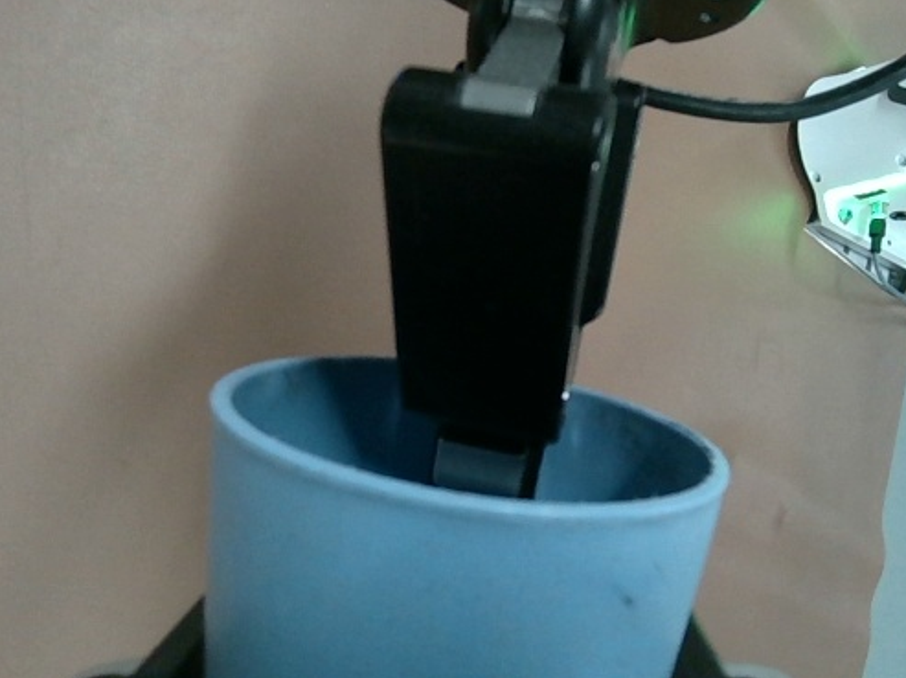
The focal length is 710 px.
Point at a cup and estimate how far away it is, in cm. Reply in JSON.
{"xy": [418, 636], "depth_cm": 9.0}
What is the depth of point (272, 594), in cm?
9.7
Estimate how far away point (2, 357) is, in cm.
35.9
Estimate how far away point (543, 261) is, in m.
0.115
